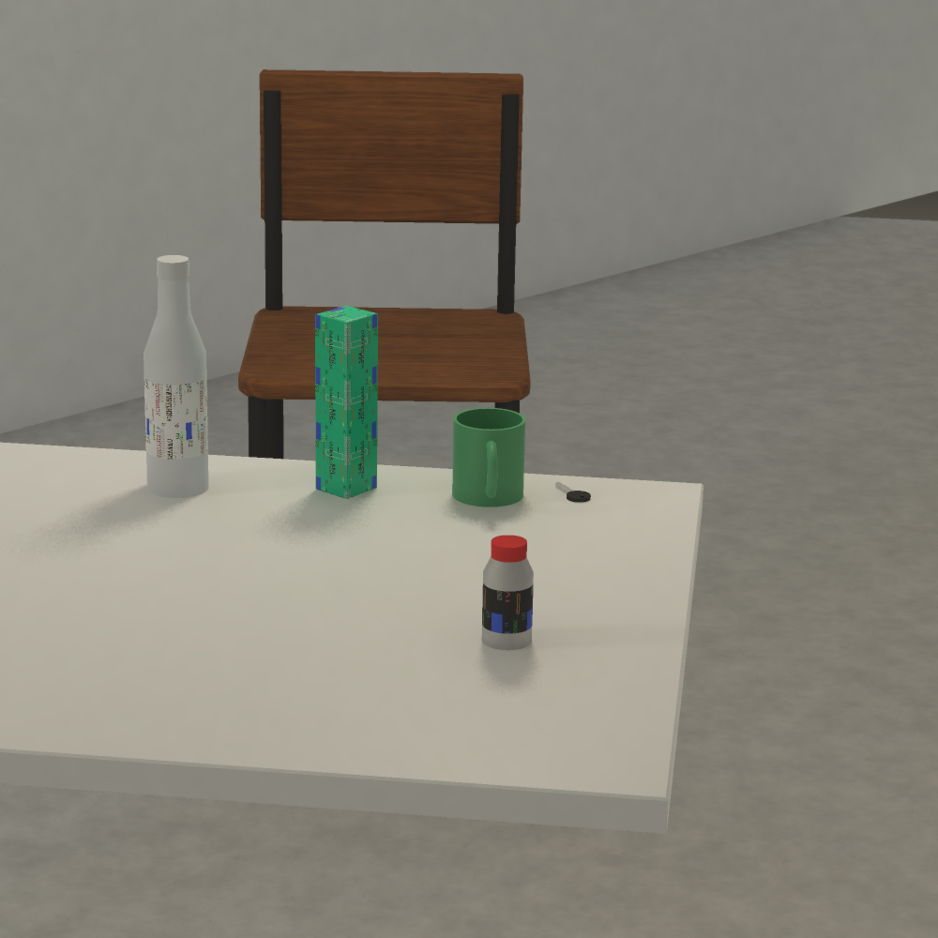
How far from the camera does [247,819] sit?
10.939ft

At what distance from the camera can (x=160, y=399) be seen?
7.736 ft

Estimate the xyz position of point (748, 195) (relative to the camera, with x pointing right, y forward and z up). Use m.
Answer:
(0.724, 6.391, 0.709)

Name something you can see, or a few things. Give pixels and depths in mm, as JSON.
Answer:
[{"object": "bottle", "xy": [175, 390], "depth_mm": 2353}, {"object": "mug", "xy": [488, 457], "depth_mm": 2334}]

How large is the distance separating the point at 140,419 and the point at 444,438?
617mm

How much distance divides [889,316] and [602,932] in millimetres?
2971

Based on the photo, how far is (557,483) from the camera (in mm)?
2439

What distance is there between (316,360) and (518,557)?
0.425 m

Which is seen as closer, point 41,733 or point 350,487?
point 41,733

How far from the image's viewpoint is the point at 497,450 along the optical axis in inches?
93.02

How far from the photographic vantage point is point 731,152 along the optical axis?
20.656ft

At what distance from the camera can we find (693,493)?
7.962 feet

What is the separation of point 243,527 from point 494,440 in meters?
0.254

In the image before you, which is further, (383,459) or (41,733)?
(383,459)

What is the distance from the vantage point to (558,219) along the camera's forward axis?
19.297 ft

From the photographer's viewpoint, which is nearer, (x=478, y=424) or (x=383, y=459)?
(x=478, y=424)

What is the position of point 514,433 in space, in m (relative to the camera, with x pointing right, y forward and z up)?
(0.044, 2.366, 0.034)

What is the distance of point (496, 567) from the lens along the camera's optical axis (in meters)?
2.040
